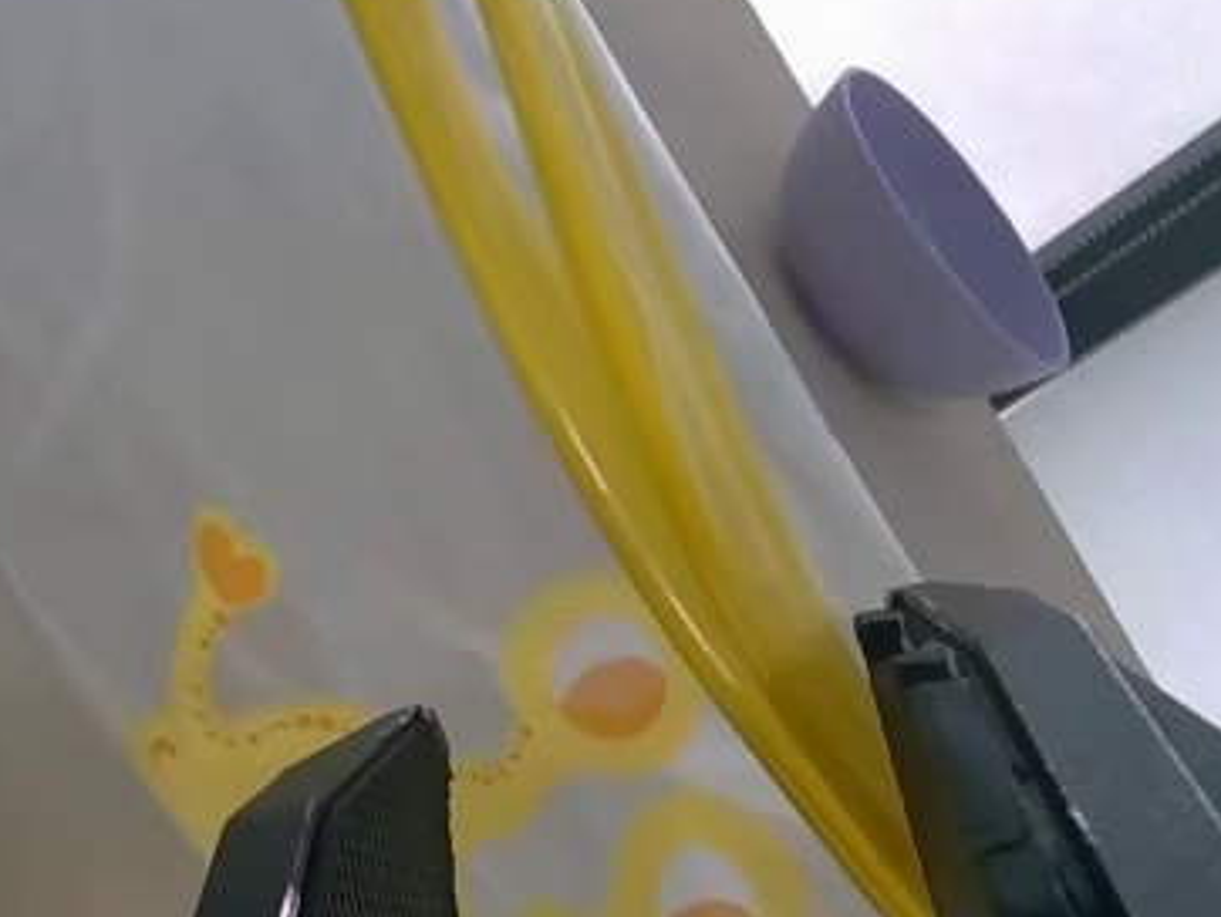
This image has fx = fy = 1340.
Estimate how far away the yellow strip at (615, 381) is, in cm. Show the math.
Physical size ~ 1.3 cm
Endpoints: (541, 417), (708, 338)
Size in the image = sqrt((708 - 541)**2 + (417 - 338)**2) = 185 px
Distance = focal length * physical size / size in the image = 1340 * 1.3 / 185 = 9.4 cm
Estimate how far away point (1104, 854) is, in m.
0.061
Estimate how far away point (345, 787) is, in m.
0.082
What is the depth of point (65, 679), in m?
0.176
